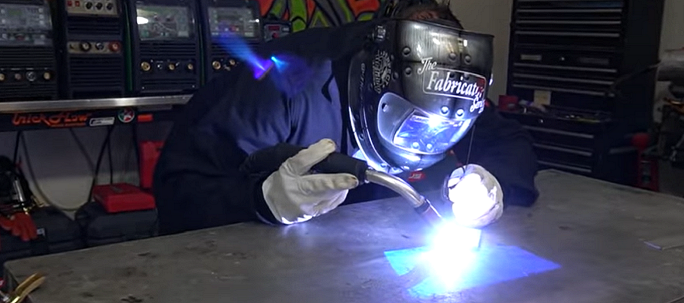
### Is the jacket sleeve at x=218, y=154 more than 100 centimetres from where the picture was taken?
Yep

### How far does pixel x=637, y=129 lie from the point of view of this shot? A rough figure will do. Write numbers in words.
Three hundred sixty-six centimetres

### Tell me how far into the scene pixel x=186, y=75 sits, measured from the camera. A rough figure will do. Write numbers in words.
Three hundred seven centimetres

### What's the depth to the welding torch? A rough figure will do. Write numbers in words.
One hundred eighty-four centimetres

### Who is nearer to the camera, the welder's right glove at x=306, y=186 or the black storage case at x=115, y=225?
The welder's right glove

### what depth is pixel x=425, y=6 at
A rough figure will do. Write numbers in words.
Two hundred nineteen centimetres

